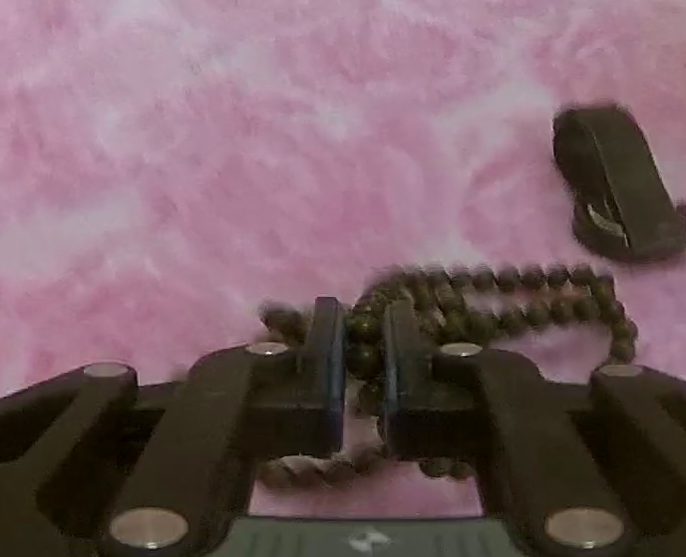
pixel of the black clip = x=621, y=182
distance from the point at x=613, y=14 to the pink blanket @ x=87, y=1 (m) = 0.318
